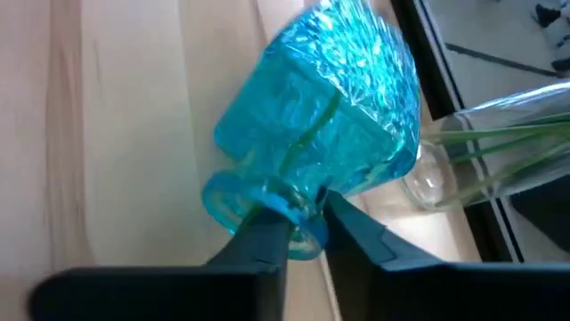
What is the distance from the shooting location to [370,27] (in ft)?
0.374

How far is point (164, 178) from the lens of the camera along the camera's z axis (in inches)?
4.86

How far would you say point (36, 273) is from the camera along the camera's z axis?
96mm

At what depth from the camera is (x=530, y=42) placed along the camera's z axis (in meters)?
2.759

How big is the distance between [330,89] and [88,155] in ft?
0.316

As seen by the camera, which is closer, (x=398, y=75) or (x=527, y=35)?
(x=398, y=75)

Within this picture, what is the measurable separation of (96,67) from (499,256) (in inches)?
10.21

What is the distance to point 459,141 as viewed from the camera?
0.165 metres

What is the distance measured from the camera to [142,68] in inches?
5.25

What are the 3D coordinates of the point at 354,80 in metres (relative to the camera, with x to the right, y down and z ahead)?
(0.024, -0.026, 0.098)

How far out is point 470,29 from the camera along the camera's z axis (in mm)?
2280

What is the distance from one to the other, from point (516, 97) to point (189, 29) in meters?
0.172

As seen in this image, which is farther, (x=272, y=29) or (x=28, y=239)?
(x=272, y=29)

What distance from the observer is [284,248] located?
0.068 m

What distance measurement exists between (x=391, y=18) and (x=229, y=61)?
0.523 ft

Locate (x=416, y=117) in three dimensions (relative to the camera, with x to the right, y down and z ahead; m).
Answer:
(0.052, -0.016, 0.114)

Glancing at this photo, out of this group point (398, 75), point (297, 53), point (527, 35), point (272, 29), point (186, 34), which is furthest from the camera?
point (527, 35)
